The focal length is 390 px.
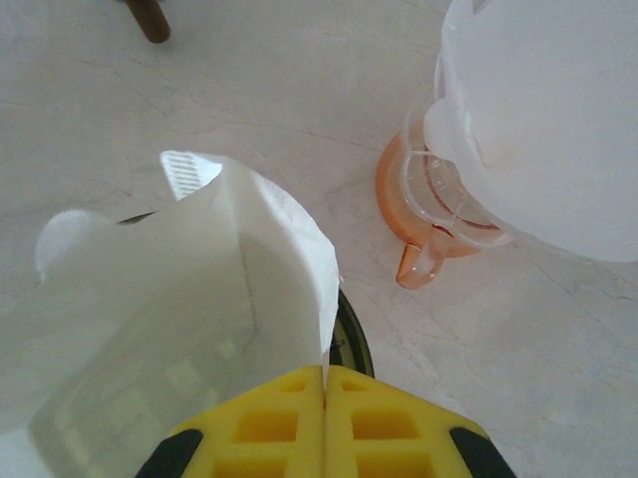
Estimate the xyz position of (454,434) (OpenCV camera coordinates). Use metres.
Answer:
(0.022, 0.031, 0.061)

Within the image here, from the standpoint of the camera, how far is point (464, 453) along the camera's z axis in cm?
5.7

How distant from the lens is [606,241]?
11.8 centimetres

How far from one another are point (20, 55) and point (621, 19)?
1.270 feet

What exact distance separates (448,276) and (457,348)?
0.054m

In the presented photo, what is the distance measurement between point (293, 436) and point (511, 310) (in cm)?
26.7

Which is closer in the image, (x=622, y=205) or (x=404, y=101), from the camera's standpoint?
(x=622, y=205)

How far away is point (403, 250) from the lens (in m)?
0.294

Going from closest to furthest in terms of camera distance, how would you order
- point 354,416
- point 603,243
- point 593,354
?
point 354,416 < point 603,243 < point 593,354

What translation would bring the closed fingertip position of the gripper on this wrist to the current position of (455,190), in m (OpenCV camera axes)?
(0.072, -0.061, 0.111)

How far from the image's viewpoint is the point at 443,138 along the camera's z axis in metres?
0.118

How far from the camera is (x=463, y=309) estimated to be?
0.957ft

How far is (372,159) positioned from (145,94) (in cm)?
18.5

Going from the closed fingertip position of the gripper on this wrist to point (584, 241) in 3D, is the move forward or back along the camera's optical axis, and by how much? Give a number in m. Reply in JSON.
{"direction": "forward", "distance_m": 0.025}

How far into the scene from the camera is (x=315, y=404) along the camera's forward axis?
71 millimetres

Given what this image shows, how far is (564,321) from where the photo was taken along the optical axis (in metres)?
0.290

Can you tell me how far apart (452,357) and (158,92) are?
0.996ft

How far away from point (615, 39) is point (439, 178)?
9.1cm

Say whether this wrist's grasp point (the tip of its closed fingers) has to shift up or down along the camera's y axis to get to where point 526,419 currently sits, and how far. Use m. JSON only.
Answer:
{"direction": "down", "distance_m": 0.097}

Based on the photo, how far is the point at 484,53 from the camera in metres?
0.124

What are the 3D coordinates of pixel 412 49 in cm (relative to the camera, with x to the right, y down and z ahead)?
(7.6, -14.9, 30.4)

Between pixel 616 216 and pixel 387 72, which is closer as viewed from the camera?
pixel 616 216

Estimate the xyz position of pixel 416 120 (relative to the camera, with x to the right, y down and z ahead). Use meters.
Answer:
(0.077, -0.091, 0.297)

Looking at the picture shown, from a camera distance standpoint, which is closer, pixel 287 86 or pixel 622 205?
pixel 622 205

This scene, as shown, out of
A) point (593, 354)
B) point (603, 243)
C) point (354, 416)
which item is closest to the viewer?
point (354, 416)

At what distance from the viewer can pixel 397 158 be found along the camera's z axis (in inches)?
11.31

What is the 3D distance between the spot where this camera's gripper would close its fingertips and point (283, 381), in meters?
0.015
